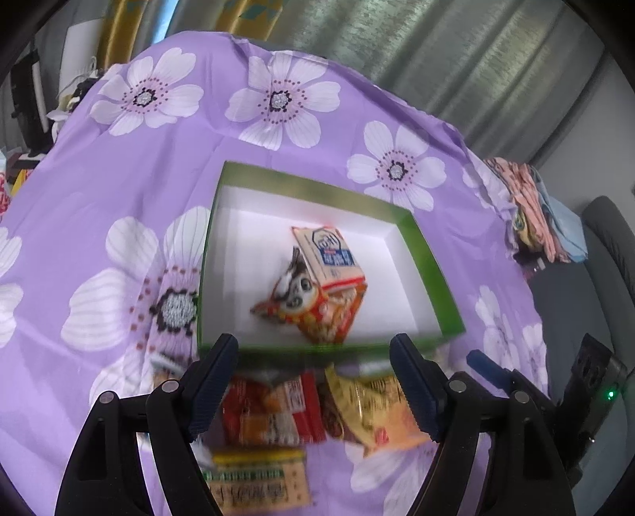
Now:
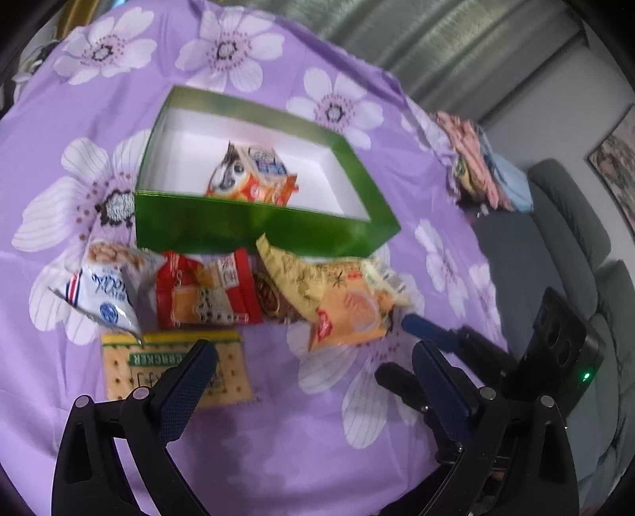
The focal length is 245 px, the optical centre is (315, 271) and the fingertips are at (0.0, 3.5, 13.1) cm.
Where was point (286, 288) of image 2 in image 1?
[352, 422]
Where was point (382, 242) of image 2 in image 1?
[446, 341]
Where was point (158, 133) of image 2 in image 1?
[213, 220]
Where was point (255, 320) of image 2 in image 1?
[319, 441]
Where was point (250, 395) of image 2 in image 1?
[308, 500]
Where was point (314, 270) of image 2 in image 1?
[379, 398]
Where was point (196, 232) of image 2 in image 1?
[263, 357]
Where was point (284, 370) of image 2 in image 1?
[340, 474]
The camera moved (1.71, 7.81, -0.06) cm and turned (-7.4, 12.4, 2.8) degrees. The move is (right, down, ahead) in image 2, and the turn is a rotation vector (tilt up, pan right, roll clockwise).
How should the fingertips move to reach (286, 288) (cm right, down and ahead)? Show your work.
Same point in image 1: (352, 422)
Lens distortion: too large to triangulate
Depth: about 17.2 cm
Right of the camera = (x - centre x) * depth / focal length = (286 - 315) * 17.2 / 245 = -2.0 cm
Down from the camera = (y - centre y) * depth / focal length = (288 - 271) * 17.2 / 245 = 1.2 cm
Offset = (right, down, depth) - fingertips = (-2.0, 1.2, 17.2) - (0.0, 3.5, 13.1) = (-2.0, -2.3, 4.1) cm
If I closed now, would that point be between the fingertips? no
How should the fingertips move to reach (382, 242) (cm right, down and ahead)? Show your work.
Same point in image 1: (446, 341)
Lens distortion: too large to triangulate
Depth: about 28.7 cm
Right of the camera: about 8.1 cm
Down from the camera: about -3.5 cm
Offset = (right, down, depth) - fingertips = (8.1, -3.5, 28.7) - (0.0, 3.5, 13.1) = (8.1, -7.0, 15.6) cm
If I closed now, would that point be between the fingertips? no
